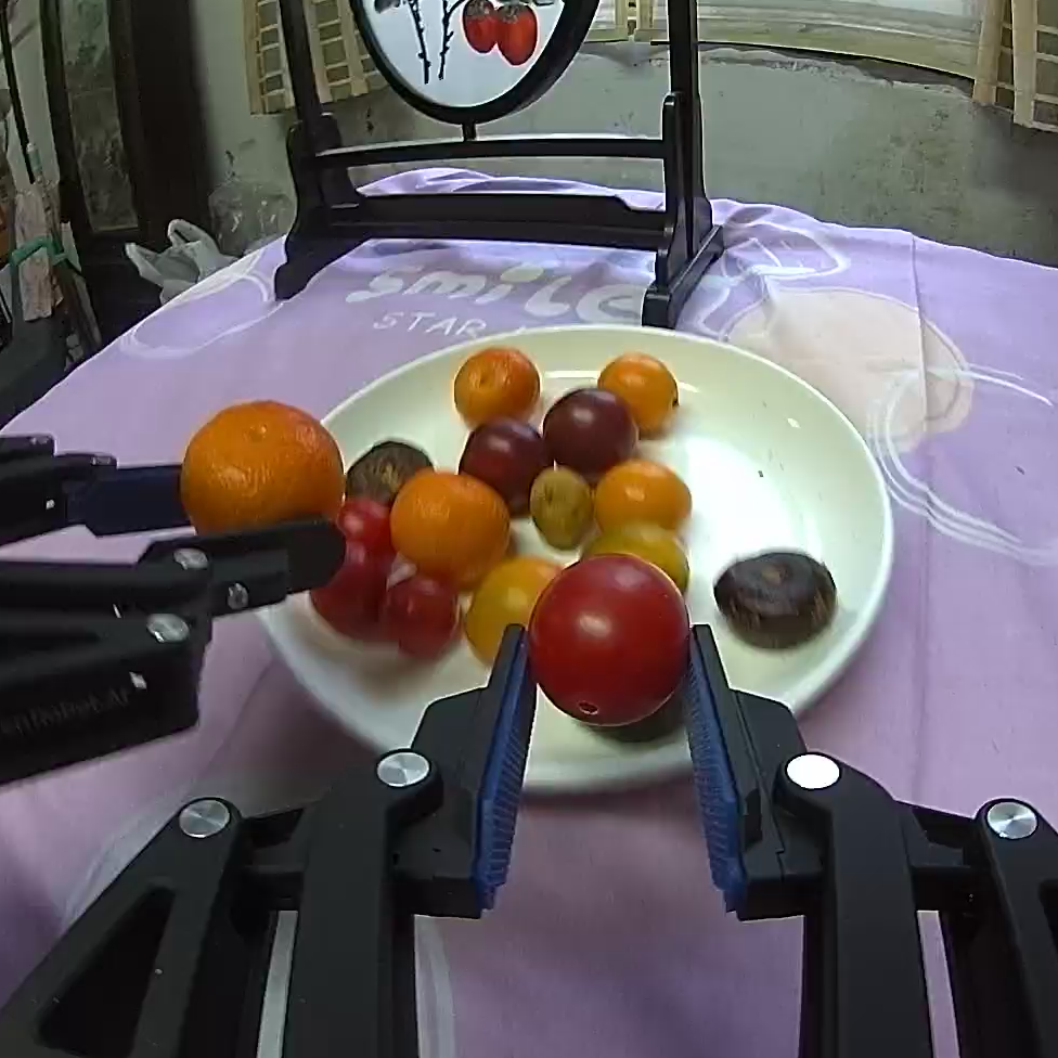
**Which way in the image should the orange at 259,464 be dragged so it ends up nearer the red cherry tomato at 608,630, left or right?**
right

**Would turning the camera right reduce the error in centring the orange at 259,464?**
no

